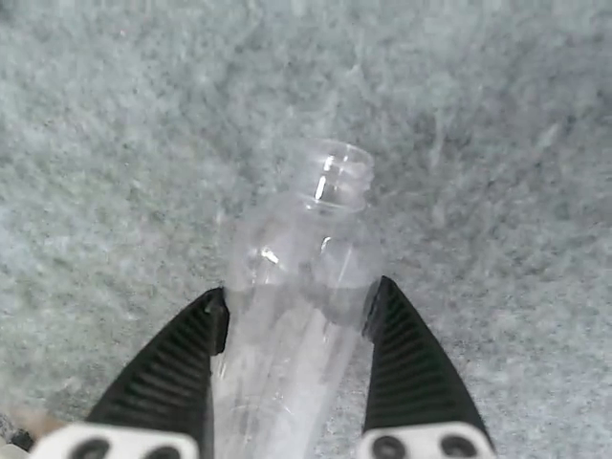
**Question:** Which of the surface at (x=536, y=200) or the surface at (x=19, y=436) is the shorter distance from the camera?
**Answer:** the surface at (x=536, y=200)

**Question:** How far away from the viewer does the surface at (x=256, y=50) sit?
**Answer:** 11.4 cm

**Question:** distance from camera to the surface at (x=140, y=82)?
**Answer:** 12.2 cm

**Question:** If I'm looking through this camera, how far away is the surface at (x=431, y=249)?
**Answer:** 13.6 cm

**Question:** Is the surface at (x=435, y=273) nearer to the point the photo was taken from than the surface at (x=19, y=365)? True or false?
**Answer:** true

